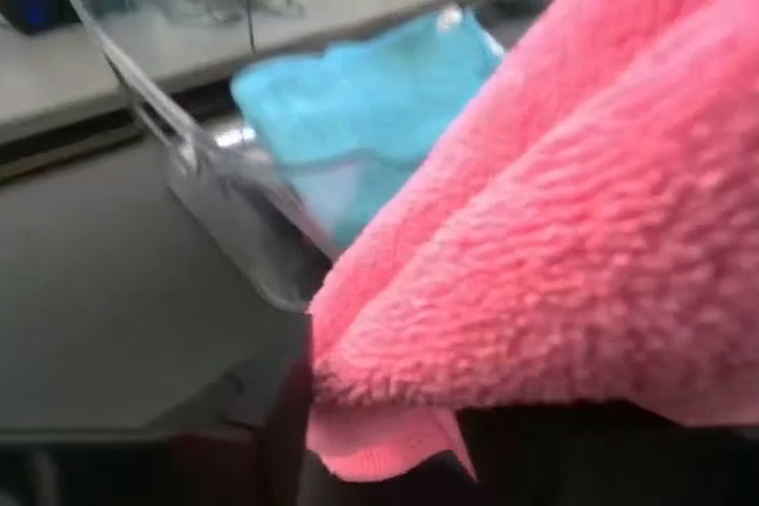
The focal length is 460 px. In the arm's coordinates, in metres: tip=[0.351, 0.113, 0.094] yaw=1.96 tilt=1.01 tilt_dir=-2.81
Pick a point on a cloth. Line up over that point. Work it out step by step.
Cloth: pixel (449, 394)
Going straight down, the gripper lands at: (380, 337)
Gap right in the picture ≈ 0.006 m
Gap up in the picture ≈ -0.024 m
Picture right, in the arm's axes = (cos(yaw), sin(yaw)) = (cos(1.96), sin(1.96)) = (-0.379, 0.925)
Picture up, in the arm's axes = (-sin(yaw), cos(yaw)) = (-0.925, -0.379)
Move = gap right × picture right + gap up × picture up = 0.006 × (-0.379, 0.925) + (-0.024) × (-0.925, -0.379) = (0.020, 0.015) m
New position = tip + move = (0.351, 0.113) + (0.020, 0.015) = (0.371, 0.128) m
Length of the move = √(0.020² + 0.015²) = 0.025 m
Already lined up (within 0.02 m)? 0.025 ≥ 0.02, so no
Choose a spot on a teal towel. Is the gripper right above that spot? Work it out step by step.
Teal towel: pixel (349, 97)
Going straight down, the gripper lands at: (380, 337)
Gap right in the picture ≈ 0.000 m
Gap up in the picture ≈ 0.183 m
Picture right, in the arm's axes = (cos(yaw), sin(yaw)) = (cos(1.96), sin(1.96)) = (-0.379, 0.925)
Picture up, in the arm's axes = (-sin(yaw), cos(yaw)) = (-0.925, -0.379)
Move = gap right × picture right + gap up × picture up = 0.000 × (-0.379, 0.925) + 0.183 × (-0.925, -0.379) = (-0.169, -0.069) m
New position = tip + move = (0.351, 0.113) + (-0.169, -0.069) = (0.182, 0.044) m
Length of the move = √((-0.169)² + (-0.069)²) = 0.183 m
Lined up (within 0.02 m)? 0.183 ≥ 0.02, so no
